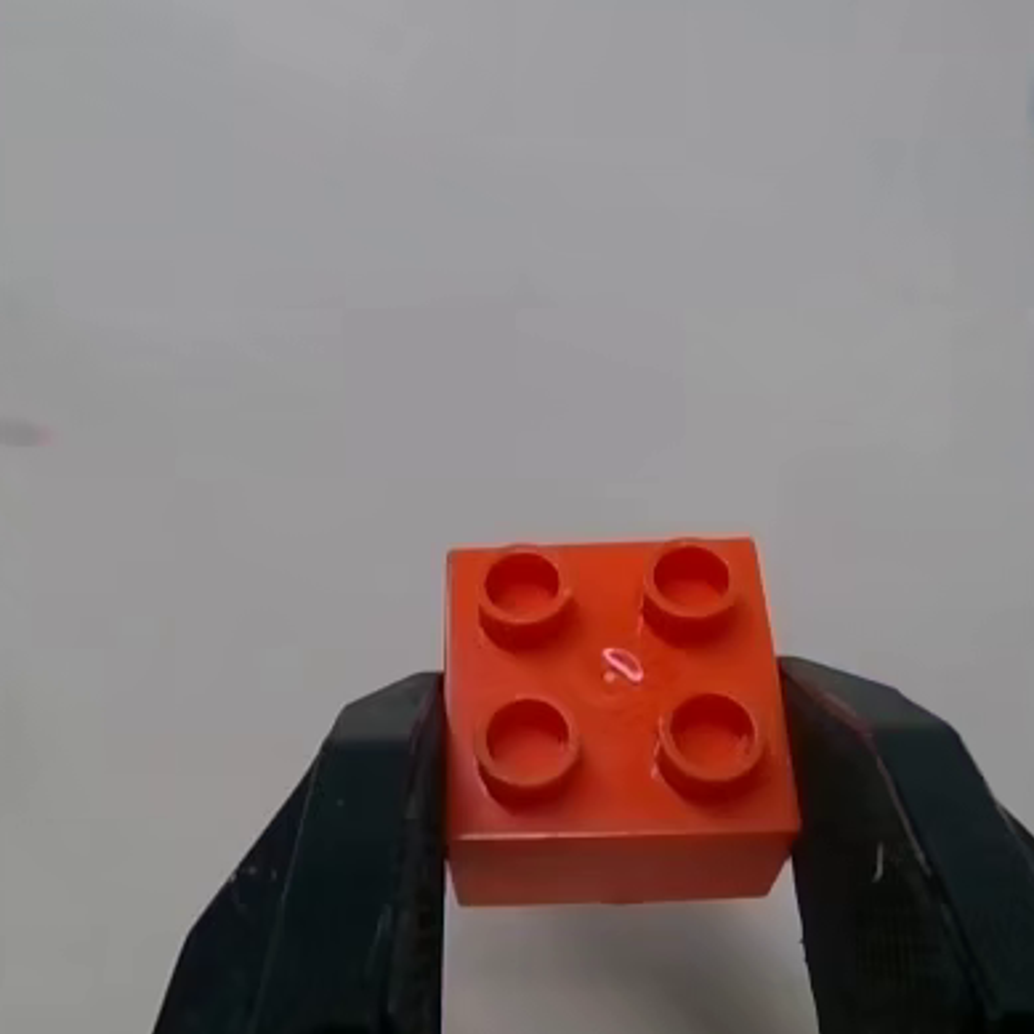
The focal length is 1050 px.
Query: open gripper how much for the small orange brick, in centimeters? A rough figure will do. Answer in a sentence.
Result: The small orange brick has a width of 3cm.
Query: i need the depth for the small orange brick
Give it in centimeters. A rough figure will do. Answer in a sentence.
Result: The small orange brick has a depth from the camera of 9cm.
